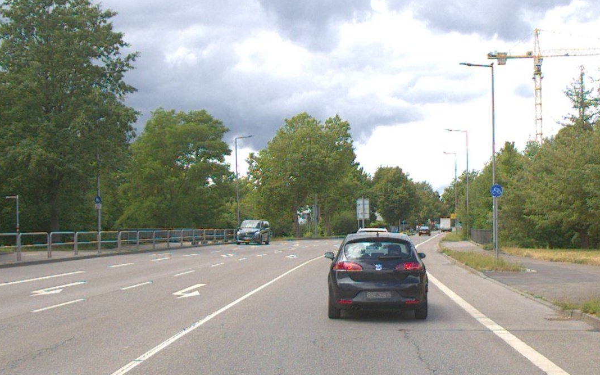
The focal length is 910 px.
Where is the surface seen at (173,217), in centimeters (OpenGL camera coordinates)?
(-1069, -243, -7825)

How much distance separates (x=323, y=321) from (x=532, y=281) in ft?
39.8

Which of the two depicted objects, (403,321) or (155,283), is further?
(155,283)

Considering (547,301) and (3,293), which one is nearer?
(547,301)

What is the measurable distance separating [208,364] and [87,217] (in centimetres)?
5177

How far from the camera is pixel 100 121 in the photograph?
52122mm

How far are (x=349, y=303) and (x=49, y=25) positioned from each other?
4540 cm

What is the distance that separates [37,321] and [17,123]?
139ft

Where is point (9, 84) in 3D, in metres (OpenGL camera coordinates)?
(-16.84, 5.71, -54.29)

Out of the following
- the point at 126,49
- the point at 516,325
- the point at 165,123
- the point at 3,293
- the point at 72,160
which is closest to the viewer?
the point at 516,325

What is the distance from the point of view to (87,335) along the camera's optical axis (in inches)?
518

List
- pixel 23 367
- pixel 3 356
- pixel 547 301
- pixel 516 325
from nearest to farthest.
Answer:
pixel 23 367 → pixel 3 356 → pixel 516 325 → pixel 547 301

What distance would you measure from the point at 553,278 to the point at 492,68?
26.9 metres

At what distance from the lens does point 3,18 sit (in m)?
51.4

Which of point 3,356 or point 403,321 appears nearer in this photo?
point 3,356

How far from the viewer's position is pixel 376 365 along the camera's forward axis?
33.7ft

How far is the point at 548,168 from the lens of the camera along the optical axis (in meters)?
50.2

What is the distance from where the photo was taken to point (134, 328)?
14233 mm

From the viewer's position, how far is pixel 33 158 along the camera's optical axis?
47.6 m

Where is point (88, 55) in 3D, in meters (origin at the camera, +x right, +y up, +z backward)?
(-11.59, 6.89, -51.09)

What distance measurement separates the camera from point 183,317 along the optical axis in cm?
1594

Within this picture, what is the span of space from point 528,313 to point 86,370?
9.31 m

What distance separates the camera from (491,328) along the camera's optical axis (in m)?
14.0
